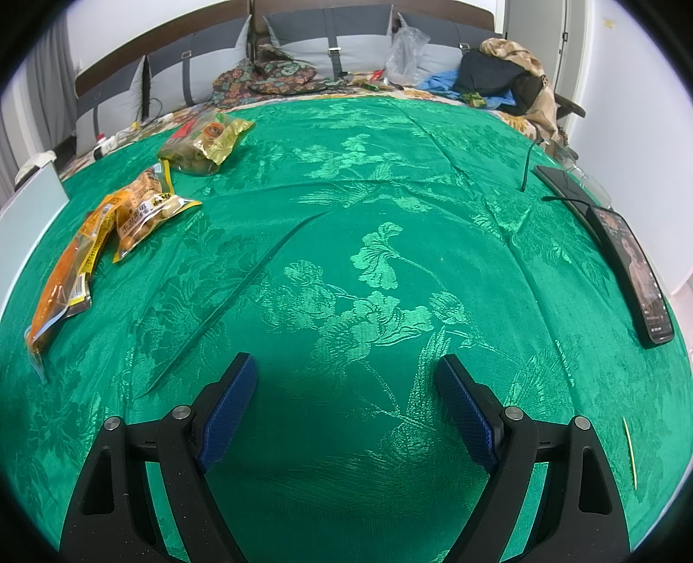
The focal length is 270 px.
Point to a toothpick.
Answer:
(630,451)

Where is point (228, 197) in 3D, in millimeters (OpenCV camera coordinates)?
(-96, -75, 203)

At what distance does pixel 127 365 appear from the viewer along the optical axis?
0.366ft

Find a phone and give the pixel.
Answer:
(633,269)

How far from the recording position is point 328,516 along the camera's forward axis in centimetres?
7.6

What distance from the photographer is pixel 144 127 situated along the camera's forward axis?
2.500 ft

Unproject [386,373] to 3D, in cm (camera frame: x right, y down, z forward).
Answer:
(1.9, 3.8, 11.4)

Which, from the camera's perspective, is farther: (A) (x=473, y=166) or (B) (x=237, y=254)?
(A) (x=473, y=166)

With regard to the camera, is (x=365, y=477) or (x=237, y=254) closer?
(x=365, y=477)

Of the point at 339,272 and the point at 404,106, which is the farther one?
the point at 404,106

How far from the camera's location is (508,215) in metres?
0.186

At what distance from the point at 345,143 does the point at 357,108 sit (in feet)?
0.577

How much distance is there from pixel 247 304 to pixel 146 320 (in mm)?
70

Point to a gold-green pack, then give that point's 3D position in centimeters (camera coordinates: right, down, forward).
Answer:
[204,143], at (-13.5, -14.0, 20.9)

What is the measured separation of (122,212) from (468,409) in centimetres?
27.9

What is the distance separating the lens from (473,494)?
3.02 inches

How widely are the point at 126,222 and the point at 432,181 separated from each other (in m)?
0.268

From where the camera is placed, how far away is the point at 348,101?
401mm

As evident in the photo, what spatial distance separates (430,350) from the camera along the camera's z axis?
120 mm

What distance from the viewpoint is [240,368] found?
9.6 centimetres
